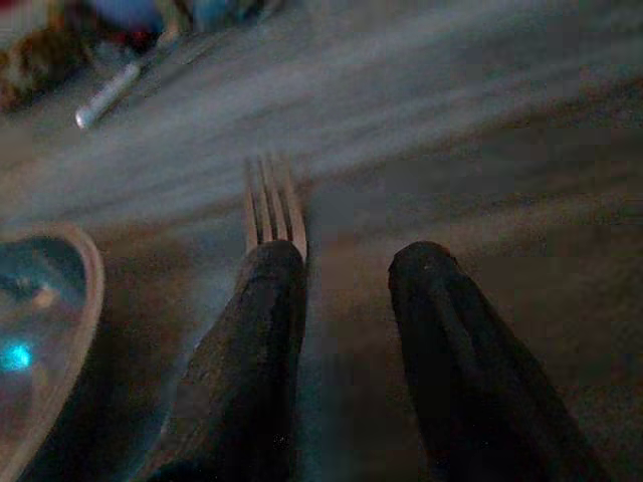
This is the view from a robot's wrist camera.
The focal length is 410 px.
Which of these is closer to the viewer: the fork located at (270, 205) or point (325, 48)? the fork located at (270, 205)
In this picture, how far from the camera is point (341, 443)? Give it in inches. approximately 3.5 inches
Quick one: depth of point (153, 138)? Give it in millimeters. approximately 240 millimeters
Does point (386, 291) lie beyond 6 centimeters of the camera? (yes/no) yes
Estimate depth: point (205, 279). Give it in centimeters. approximately 14.2 centimeters
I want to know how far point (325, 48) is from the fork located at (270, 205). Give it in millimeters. approximately 129 millimeters
